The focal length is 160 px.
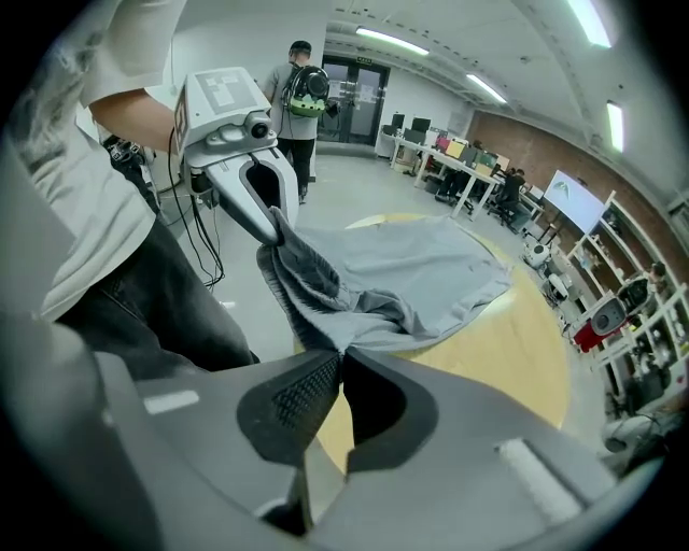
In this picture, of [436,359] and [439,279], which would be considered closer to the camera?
[436,359]

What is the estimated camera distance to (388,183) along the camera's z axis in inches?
108.76

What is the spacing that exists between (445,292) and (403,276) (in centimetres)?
7.3

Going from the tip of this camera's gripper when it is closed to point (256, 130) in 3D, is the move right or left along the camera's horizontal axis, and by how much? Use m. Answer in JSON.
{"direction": "left", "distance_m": 0.087}

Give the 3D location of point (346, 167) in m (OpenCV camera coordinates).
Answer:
(0.042, -2.160, 3.158)

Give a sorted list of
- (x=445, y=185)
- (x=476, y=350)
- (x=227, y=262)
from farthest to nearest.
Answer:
(x=445, y=185), (x=227, y=262), (x=476, y=350)

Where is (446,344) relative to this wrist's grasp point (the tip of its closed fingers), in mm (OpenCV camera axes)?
(145, 51, 82)

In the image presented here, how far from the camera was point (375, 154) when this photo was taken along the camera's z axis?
14.174ft

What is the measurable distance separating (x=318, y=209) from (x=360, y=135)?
12.874 feet

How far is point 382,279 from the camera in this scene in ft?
0.796

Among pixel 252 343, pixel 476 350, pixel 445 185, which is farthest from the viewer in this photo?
pixel 445 185

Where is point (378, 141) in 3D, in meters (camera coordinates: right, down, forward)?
(1.006, -3.734, 4.033)

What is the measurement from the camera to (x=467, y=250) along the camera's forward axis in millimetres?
327

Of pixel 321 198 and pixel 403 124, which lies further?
pixel 403 124

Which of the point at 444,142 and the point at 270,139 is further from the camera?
the point at 444,142

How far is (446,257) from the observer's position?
28.3 centimetres

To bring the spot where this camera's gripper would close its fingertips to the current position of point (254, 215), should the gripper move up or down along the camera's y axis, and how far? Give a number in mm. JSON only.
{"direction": "up", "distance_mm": 103}

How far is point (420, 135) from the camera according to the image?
2.402 m

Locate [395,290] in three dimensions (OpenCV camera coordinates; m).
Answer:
(0.074, 0.031, 0.228)

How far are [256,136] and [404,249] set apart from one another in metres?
0.282

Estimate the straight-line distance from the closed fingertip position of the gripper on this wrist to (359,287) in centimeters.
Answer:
13.2

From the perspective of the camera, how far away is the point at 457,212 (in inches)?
82.72

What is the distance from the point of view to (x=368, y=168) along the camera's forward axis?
3310 millimetres

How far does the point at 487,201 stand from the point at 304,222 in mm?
4523

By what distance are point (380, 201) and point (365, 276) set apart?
7.188 feet

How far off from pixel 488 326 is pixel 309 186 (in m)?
2.540

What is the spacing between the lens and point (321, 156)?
12.019 ft
